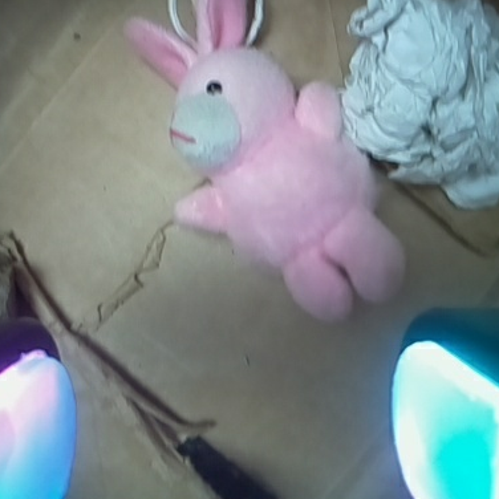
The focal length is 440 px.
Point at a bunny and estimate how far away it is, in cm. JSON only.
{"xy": [288, 195], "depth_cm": 10.9}
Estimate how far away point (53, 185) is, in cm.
14.9
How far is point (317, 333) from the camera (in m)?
0.135
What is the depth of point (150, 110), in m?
0.149
